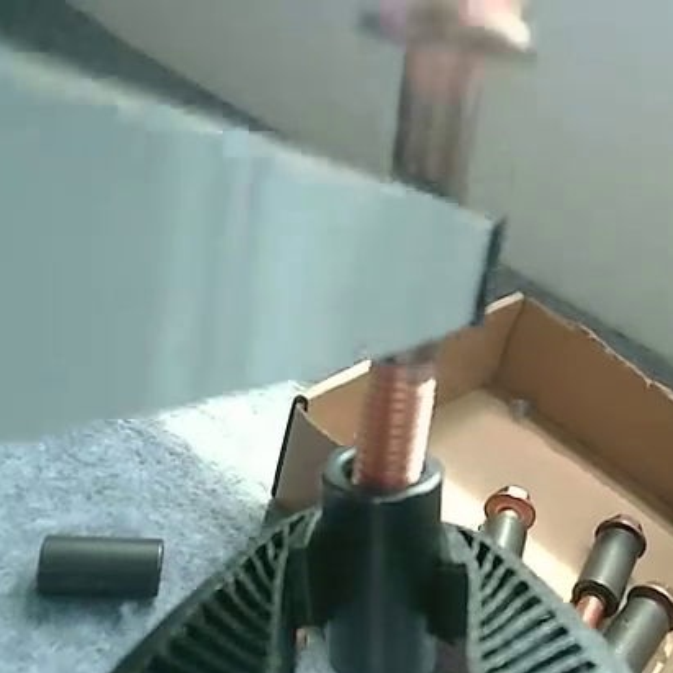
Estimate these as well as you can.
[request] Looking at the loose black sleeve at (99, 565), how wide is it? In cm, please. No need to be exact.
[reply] 2
